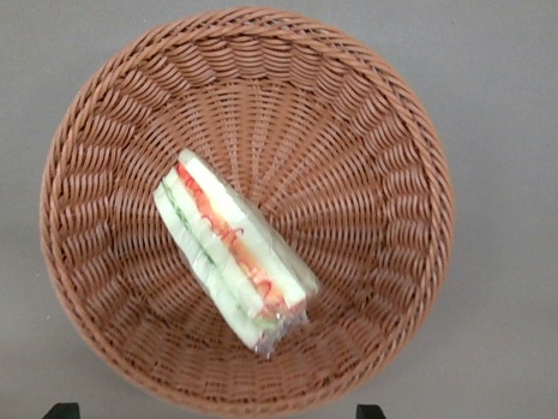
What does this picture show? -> A wrapped sandwich lies in a round brown woven basket on a plain grey surface, seen from above.
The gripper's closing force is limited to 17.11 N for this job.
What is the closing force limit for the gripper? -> 17.11 N
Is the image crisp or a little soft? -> A little soft
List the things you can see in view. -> A wrapped sandwich, a round woven basket, a grey surface and two dark gripper tips at the bottom edge.
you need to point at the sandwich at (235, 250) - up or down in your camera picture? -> up
